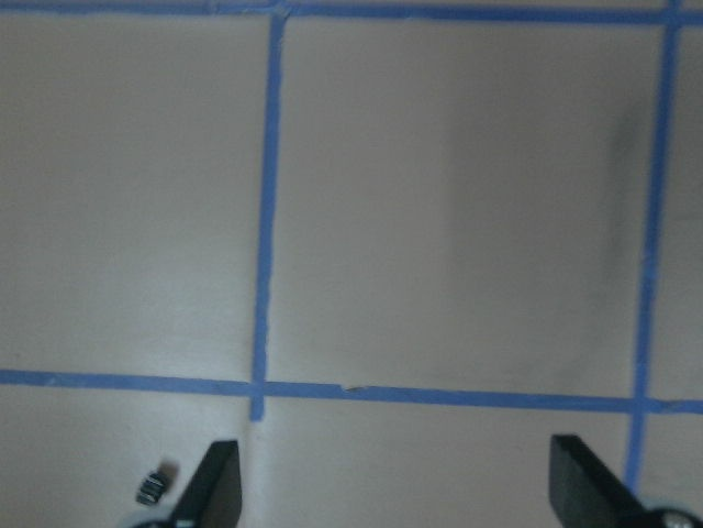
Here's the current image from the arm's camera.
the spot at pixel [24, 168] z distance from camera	33.2 cm.
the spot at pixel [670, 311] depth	32.1 cm.
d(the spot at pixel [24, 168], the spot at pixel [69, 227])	4.8 cm.
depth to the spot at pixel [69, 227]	33.2 cm.
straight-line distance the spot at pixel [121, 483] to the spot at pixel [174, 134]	23.3 cm.
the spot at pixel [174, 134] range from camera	32.6 cm.
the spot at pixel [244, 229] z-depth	32.8 cm.
